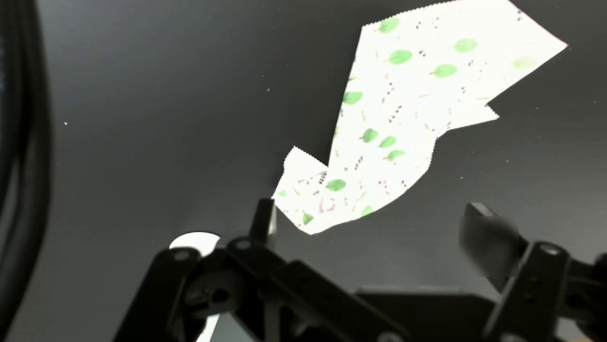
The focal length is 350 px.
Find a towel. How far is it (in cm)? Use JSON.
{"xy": [393, 104], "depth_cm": 29.8}
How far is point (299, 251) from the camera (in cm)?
42.3
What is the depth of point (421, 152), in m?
0.332
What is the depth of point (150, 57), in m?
0.297
